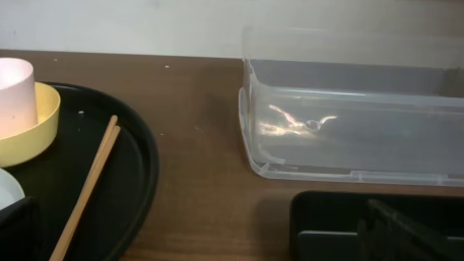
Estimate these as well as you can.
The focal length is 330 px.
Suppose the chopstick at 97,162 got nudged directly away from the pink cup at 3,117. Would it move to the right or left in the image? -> Right
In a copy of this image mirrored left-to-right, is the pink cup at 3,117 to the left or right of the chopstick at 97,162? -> Right
